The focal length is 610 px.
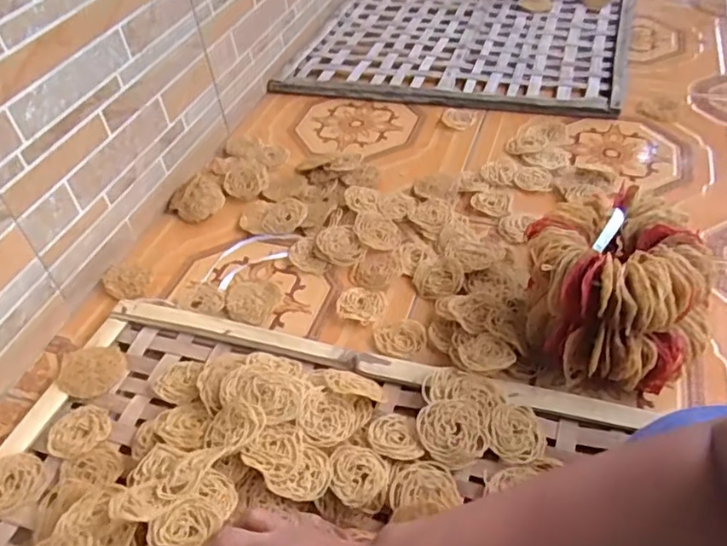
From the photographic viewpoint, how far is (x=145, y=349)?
671 mm

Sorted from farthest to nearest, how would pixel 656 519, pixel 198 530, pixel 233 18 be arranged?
pixel 233 18, pixel 198 530, pixel 656 519

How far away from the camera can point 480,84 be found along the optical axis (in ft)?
3.238

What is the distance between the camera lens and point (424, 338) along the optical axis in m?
0.648

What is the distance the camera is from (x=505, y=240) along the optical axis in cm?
74.4

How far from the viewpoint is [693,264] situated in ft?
1.820

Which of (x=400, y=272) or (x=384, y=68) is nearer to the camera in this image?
(x=400, y=272)

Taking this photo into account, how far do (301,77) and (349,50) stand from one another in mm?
120

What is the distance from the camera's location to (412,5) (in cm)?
123.4

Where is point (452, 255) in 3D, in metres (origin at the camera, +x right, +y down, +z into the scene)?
(0.106, -0.021, 0.719)

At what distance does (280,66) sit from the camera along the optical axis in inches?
43.33

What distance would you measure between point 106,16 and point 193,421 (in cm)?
48.0

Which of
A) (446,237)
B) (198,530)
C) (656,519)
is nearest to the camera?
(656,519)

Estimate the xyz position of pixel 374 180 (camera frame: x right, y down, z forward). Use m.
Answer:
(0.016, -0.128, 0.841)

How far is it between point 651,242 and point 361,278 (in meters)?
0.315

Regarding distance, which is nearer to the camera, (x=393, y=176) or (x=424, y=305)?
(x=424, y=305)

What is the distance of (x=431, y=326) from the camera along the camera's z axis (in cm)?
65.4

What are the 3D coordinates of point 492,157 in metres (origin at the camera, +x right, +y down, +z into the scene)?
(0.181, -0.162, 0.854)

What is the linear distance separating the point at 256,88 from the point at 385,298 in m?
0.527

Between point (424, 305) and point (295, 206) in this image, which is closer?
point (424, 305)

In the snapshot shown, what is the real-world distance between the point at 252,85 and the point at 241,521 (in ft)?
2.556

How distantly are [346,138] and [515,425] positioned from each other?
54.5 cm

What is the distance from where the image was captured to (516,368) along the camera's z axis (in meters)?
0.612
